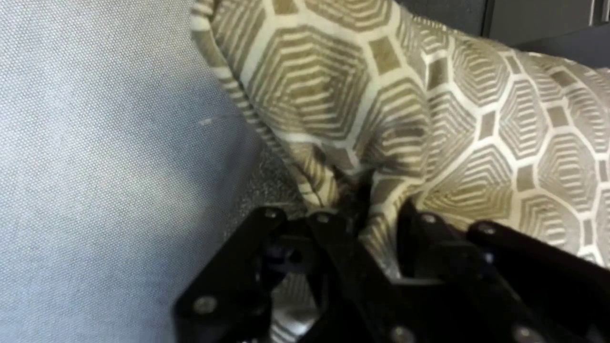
Prompt: What's the z-distance of the patterned pillow at (315, 81) from the camera?
Response: 13.5 cm.

Prompt: What's the z-distance of the spot at (506, 317) from the camera?
Response: 7.4 cm.

Prompt: What's the z-distance of the spot at (358, 217) from the camera?
Response: 13.6 cm.

Prompt: What's the z-distance of the spot at (384, 294) from the camera?
Response: 8.1 cm.

